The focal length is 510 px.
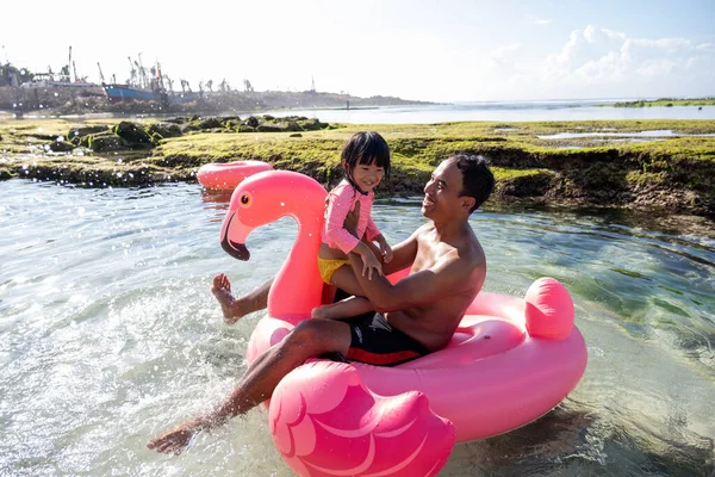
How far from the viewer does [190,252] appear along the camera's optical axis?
6.82 meters

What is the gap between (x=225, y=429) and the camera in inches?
124

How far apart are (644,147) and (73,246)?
32.2 feet

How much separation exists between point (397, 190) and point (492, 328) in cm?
709

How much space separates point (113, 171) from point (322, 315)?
35.3 ft

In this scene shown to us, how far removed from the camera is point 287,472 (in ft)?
9.33

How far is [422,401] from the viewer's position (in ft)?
7.19

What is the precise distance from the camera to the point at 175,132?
20141mm

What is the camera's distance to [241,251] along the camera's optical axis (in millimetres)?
3451

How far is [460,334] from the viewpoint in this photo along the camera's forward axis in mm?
3342

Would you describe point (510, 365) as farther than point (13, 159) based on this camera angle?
No

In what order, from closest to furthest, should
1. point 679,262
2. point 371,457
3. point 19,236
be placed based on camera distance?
point 371,457
point 679,262
point 19,236

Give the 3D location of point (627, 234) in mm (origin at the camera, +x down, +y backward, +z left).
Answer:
(-59, -7211, -3789)

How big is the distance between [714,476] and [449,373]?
5.14 ft

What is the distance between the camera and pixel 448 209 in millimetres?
2906

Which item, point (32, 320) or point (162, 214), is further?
point (162, 214)

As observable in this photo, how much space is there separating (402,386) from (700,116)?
105ft

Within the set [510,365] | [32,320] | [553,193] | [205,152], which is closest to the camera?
[510,365]

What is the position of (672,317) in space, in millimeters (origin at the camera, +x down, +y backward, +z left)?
(738, -4785, -2936)

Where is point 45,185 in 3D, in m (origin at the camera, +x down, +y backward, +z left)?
(-1.21, -11.70, 7.10)

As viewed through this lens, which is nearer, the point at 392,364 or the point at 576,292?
the point at 392,364

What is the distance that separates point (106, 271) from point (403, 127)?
16329 mm

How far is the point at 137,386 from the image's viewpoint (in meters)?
3.73
